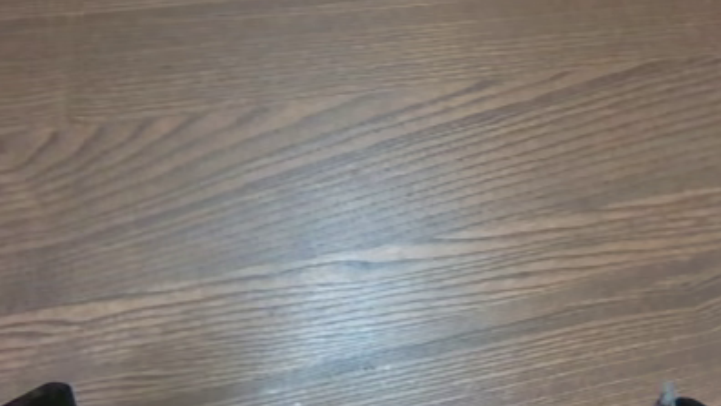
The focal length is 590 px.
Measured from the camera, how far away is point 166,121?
1.420 feet

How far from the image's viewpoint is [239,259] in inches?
16.26

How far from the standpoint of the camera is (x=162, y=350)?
38.9 cm

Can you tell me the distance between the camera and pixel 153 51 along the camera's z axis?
0.446m

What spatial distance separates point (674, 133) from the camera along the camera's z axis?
1.646 feet

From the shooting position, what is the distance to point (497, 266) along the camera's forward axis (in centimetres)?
44.2

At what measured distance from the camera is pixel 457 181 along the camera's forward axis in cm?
45.6

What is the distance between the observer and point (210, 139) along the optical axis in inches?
17.09

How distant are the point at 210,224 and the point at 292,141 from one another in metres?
0.086

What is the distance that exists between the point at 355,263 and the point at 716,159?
1.084 ft

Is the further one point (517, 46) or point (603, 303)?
point (517, 46)

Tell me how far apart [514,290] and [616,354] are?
0.092 m

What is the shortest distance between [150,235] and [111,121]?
0.293 ft

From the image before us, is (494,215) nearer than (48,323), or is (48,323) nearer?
(48,323)

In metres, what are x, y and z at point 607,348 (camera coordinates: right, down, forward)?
(0.186, 0.110, 0.438)

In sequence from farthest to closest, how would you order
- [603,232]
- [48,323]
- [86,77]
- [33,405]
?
[603,232], [86,77], [48,323], [33,405]

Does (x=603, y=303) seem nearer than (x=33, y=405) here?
No

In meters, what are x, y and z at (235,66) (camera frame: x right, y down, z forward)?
(-0.094, -0.104, 0.454)

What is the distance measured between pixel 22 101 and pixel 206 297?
191 mm

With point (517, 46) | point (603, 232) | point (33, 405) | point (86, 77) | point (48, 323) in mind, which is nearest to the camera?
point (33, 405)

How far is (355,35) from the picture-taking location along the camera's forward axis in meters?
0.478

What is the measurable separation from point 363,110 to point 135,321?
0.223 metres

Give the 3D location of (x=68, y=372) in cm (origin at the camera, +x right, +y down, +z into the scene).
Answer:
(-18.5, 10.7, 37.6)
